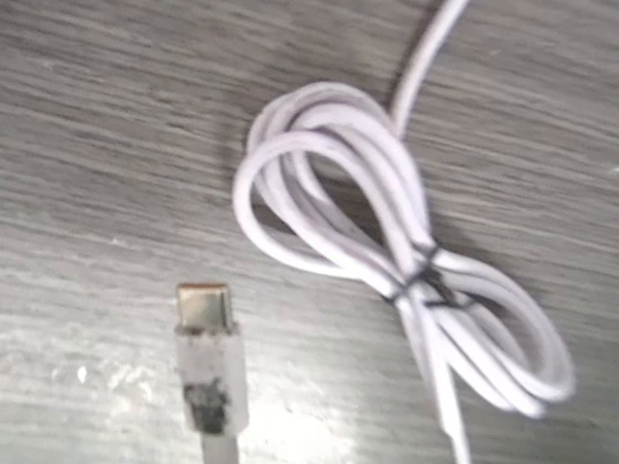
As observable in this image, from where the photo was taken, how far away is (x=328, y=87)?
4.88 inches

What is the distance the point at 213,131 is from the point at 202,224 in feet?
0.071

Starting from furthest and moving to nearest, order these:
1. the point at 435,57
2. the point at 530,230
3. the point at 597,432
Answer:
the point at 597,432 → the point at 530,230 → the point at 435,57

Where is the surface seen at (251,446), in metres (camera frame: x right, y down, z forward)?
(-0.017, 0.054, 0.153)

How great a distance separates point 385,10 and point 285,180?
0.044 meters

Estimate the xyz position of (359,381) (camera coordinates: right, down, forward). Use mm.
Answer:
(12, 37, 157)

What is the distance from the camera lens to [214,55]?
12.4 cm

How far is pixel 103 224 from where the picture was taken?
126 mm

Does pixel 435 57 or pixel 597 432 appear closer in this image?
pixel 435 57

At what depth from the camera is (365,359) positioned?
156 mm

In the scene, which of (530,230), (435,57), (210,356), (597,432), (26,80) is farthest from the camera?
(597,432)

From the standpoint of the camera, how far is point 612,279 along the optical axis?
0.560 feet

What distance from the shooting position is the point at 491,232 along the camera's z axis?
156 mm

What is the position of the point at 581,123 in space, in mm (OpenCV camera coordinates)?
(67, -26, 155)

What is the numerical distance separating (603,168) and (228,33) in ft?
0.340

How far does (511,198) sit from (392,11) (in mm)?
56

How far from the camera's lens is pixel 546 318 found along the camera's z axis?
0.157 m

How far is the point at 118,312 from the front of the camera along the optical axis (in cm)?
13.3

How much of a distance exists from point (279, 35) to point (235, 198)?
3.7cm

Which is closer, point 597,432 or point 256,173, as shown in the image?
point 256,173

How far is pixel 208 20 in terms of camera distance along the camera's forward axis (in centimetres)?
12.1

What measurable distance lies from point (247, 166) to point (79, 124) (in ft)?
0.130

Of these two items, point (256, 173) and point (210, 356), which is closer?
point (210, 356)
